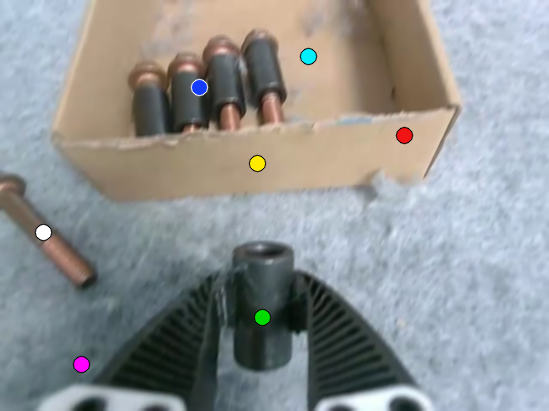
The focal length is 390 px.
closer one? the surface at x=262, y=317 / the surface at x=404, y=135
the surface at x=262, y=317

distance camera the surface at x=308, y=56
approximately 22.5 cm

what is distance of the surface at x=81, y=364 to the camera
approximately 14.8 cm

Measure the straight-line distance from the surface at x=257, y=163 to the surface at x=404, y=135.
approximately 5.7 cm

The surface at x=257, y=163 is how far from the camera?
approximately 15.6 cm

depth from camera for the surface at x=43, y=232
approximately 16.8 cm

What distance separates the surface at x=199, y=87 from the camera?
approximately 19.5 cm

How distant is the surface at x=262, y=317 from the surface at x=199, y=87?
approximately 13.0 cm

